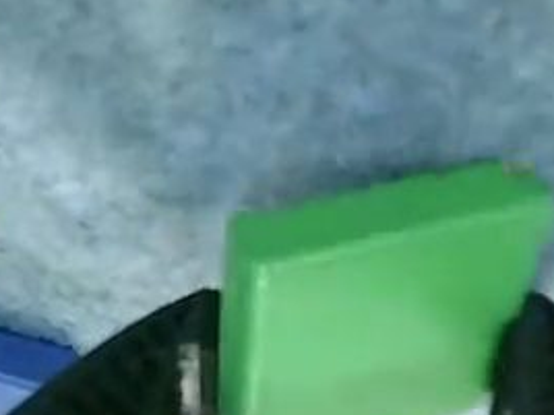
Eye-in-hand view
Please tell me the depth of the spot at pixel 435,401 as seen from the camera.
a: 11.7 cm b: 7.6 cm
a
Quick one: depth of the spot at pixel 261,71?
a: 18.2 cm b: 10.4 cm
b
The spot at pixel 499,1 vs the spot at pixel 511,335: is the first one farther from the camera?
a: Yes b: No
b
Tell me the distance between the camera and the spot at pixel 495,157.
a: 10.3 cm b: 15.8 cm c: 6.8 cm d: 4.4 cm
a
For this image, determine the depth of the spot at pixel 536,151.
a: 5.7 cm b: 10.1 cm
b
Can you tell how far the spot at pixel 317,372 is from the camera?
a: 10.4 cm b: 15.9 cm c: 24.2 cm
a
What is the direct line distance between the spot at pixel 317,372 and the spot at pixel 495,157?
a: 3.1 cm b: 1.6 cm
a
